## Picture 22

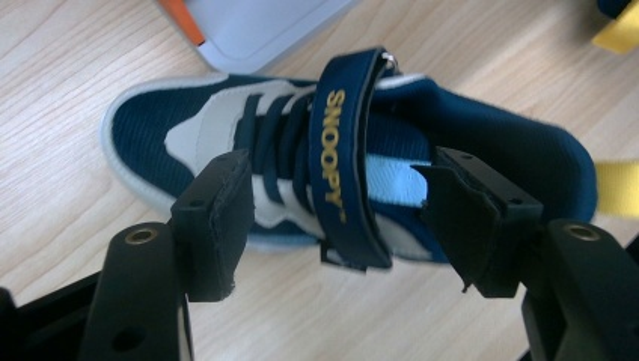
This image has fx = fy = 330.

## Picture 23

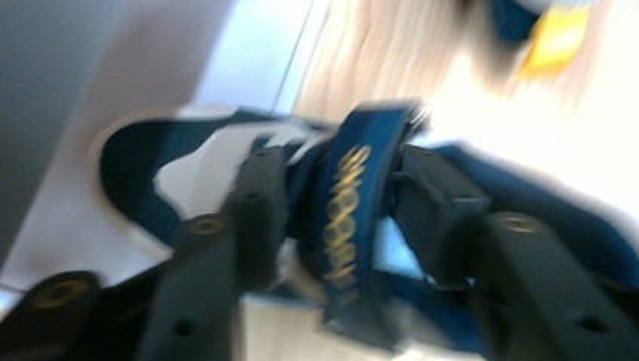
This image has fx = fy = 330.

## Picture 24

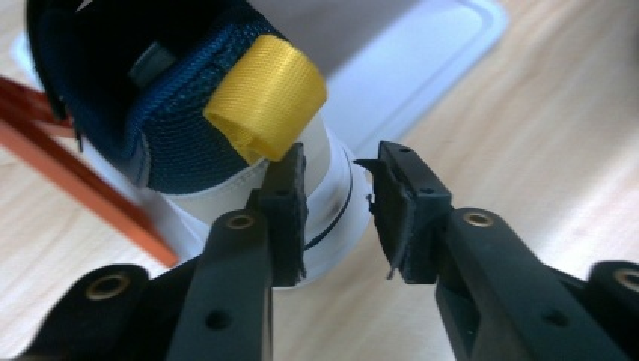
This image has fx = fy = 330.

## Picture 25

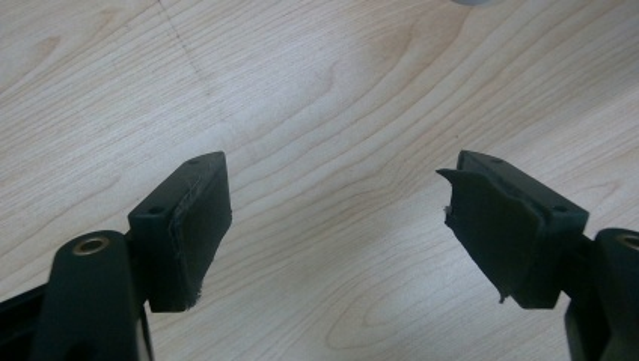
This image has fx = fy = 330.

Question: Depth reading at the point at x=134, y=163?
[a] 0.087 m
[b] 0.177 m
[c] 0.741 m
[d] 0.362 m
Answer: b

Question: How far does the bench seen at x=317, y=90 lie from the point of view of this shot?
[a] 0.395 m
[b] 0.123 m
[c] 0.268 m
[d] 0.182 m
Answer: d

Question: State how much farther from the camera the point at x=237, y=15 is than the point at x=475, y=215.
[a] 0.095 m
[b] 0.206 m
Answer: a

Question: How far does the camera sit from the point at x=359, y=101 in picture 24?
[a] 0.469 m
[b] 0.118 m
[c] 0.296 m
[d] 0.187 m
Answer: d

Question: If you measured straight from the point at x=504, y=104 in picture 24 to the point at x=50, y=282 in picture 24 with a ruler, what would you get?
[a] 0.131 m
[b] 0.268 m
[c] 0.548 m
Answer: b

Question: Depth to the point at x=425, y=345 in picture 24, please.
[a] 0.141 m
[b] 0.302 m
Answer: a

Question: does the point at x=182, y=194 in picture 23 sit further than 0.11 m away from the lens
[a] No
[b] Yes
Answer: b

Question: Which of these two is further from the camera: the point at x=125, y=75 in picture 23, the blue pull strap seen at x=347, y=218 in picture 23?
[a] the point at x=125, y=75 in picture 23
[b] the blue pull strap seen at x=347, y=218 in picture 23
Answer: a

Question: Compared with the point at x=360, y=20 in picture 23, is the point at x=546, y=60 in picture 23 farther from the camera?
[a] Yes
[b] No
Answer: b

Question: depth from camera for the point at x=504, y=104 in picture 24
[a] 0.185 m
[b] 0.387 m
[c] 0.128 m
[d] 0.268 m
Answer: a

